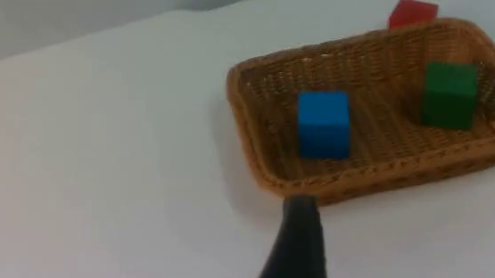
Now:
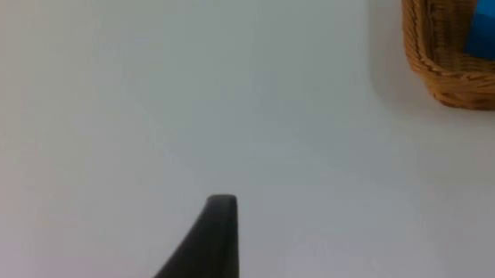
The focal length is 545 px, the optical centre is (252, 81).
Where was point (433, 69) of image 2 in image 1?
[277, 183]
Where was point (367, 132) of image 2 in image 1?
[238, 254]
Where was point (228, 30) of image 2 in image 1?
[85, 190]
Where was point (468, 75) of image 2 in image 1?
[306, 181]
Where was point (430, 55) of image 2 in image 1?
[273, 168]
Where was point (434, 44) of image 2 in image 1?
[275, 155]
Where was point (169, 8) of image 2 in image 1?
[20, 182]
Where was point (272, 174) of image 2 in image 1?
out of view
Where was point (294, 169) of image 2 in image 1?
out of view
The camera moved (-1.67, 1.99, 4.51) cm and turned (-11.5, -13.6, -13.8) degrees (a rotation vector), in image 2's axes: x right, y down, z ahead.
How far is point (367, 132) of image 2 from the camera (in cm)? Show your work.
Same point in image 1: (238, 254)
Lens distortion: small
Corrected for the turn = (238, 254) rotated by (11.5, 13.6, 13.8) degrees = (339, 149)
Parallax in x = 339 - 367 = -28 px
Pixels from centre = 339 - 252 = 87 px
Depth = (focal length * move right - pixels from centre * move ahead) / parallax = (545 * (-1.67) - 87 * 4.51) / (-28) = (-910.15 - 392.37) / (-28) = -1302.52 / (-28) = 46.5 cm
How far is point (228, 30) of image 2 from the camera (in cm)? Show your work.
Same point in image 1: (85, 190)
Lens distortion: small
Corrected for the turn = (85, 190) rotated by (11.5, 13.6, 13.8) degrees = (213, 52)
Parallax in y = 52 - 30 = 22 px
Pixels from centre = 52 - 81 = -29 px
Depth = (focal length * move down - pixels from centre * move ahead) / parallax = (545 * 1.99 - (-29) * 4.51) / 22 = (1084.55 - (-130.79)) / 22 = 1215.34 / 22 = 55.2 cm
